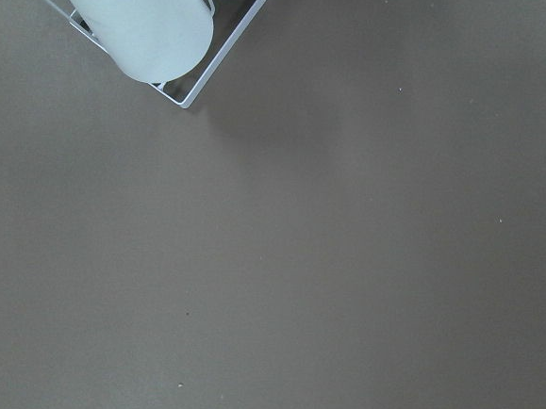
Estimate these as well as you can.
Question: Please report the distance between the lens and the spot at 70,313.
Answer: The camera is 392 millimeters from the spot at 70,313.

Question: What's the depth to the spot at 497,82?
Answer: That's 357 millimeters.

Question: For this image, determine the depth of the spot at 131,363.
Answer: I'd say 385 millimeters.

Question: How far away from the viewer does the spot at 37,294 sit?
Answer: About 396 millimeters from the camera.

